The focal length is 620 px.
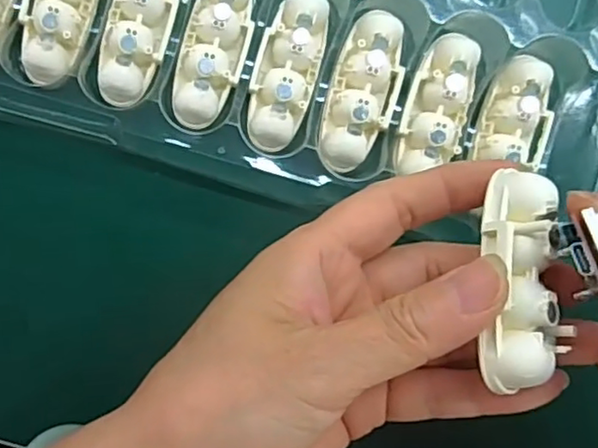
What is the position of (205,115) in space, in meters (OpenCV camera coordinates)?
(-0.039, -0.043, 0.244)

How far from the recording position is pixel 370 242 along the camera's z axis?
0.205 meters

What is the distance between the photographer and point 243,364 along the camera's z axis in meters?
0.169

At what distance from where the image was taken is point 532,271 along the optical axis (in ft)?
0.609

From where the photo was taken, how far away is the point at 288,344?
169 millimetres

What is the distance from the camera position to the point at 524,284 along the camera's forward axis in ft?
0.597

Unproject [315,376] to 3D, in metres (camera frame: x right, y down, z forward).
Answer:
(0.003, 0.041, 0.167)

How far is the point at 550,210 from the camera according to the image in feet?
0.613

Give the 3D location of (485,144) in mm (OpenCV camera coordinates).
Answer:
(71, -32, 264)

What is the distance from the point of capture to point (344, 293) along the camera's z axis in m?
0.199

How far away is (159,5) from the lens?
0.241 meters

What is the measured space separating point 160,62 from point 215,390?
137mm

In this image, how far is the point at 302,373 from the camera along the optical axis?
6.56 inches
